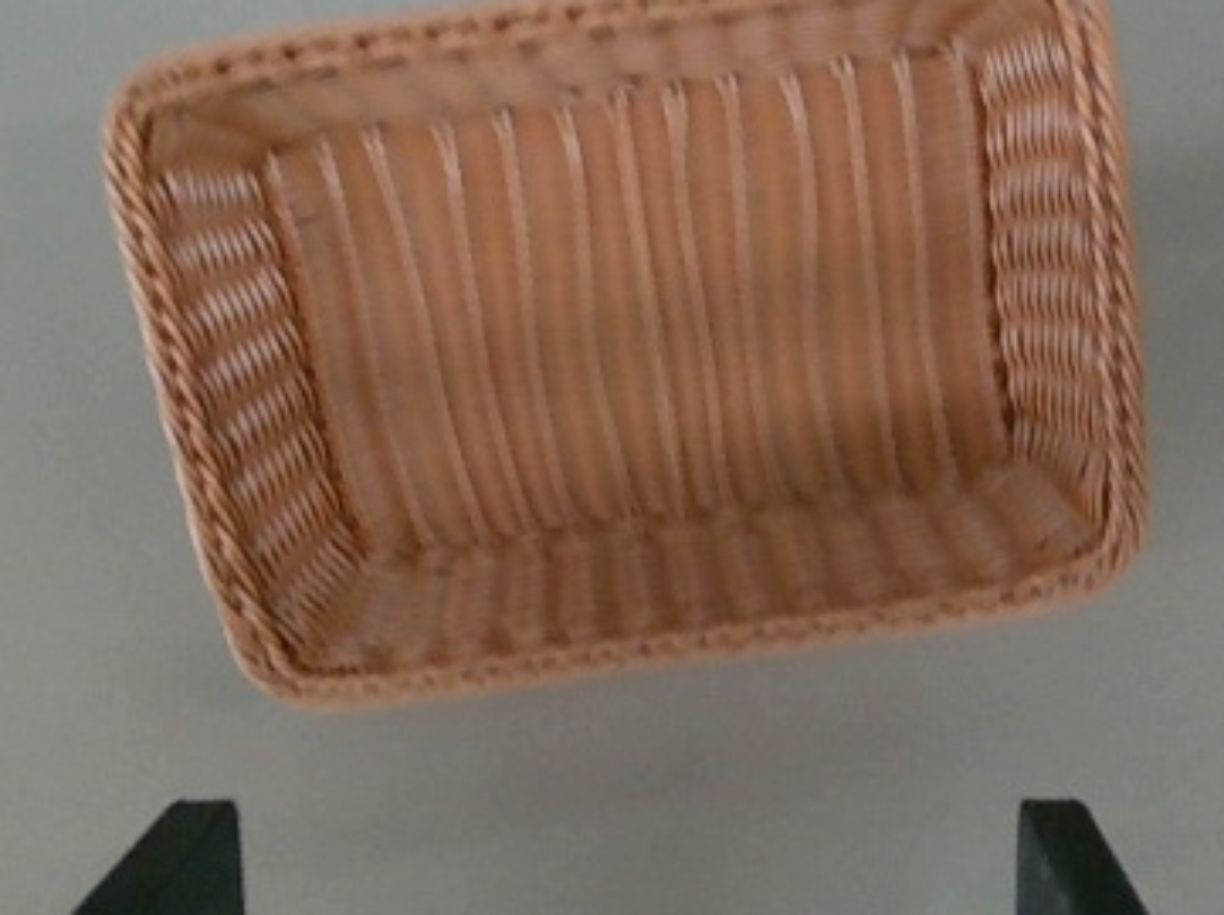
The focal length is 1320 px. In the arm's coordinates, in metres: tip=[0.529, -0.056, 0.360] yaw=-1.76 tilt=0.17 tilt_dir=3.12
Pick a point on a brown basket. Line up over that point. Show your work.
Brown basket: pixel (181, 357)
Where the gripper would land: (661, 258)
Error right in the picture ≈ -0.166 m
Error up in the picture ≈ -0.020 m
Picture right, in the arm's axes = (cos(yaw), sin(yaw)) = (cos(-1.76), sin(-1.76)) = (-0.188, -0.982)
Picture up, in the arm's axes = (-sin(yaw), cos(yaw)) = (0.982, -0.188)
Move = error right · picture right + error up · picture up = -0.166 · (-0.188, -0.982) + (-0.020) · (0.982, -0.188) = (0.012, 0.167) m
Goal = tip + move = (0.529, -0.056) + (0.012, 0.167) = (0.541, 0.111) m
Length of the move = √(0.012² + 0.167²) = 0.167 m
Lined up to begin with (within 0.02 m)? 0.167 ≥ 0.02, so no
